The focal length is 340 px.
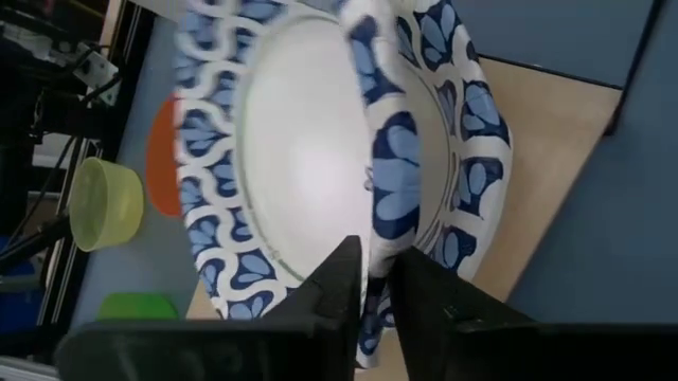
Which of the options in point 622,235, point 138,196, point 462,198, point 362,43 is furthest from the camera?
point 138,196

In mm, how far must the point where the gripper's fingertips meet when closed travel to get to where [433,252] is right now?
26

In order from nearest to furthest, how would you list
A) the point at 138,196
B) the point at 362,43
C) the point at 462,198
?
the point at 362,43 → the point at 462,198 → the point at 138,196

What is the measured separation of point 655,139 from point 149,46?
0.565 m

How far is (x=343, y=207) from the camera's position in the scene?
0.171 m

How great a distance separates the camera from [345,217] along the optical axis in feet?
0.558

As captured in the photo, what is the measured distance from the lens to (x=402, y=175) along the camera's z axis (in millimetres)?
73

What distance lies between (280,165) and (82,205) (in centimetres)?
42.4

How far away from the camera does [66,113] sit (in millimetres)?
448

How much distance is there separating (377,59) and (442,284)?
0.166 ft

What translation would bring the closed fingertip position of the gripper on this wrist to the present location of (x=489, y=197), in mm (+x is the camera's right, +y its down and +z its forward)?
(37, -17, 1)

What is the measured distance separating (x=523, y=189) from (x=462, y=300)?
0.112 meters

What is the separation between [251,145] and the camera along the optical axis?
0.689 ft

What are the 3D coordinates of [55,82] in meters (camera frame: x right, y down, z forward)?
(-0.379, -0.145, 0.448)

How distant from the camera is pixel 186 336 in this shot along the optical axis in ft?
0.114

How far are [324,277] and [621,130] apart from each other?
0.187m

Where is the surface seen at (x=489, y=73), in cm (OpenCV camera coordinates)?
(7.4, -5.9, 17.2)

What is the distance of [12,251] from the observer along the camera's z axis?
0.519m

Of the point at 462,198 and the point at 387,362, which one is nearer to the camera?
the point at 462,198

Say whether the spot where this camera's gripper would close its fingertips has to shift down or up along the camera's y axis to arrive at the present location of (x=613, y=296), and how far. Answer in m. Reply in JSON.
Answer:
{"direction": "down", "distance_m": 0.035}

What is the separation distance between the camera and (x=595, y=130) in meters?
0.143

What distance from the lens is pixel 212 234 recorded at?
0.207 m

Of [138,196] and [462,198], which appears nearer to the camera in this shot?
[462,198]

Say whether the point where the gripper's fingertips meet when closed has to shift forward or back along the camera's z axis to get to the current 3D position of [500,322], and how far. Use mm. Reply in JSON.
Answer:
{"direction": "back", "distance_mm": 52}

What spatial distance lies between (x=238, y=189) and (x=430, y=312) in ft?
0.554

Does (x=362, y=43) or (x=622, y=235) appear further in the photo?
(x=622, y=235)

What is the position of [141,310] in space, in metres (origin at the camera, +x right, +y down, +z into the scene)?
(-0.232, 0.138, 0.392)
